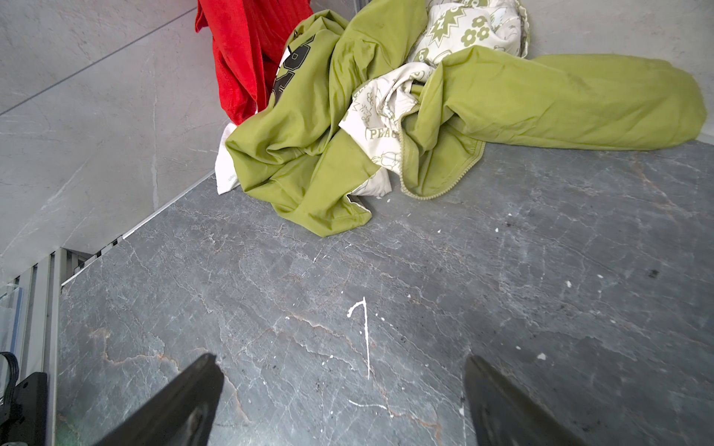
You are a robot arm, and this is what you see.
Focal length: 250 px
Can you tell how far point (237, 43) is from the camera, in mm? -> 345mm
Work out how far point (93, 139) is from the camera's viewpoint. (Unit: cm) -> 39.7cm
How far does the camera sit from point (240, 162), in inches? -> 14.0in
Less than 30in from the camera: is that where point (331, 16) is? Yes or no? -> yes
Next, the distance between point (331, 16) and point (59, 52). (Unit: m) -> 0.365m
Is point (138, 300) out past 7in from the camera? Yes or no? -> yes
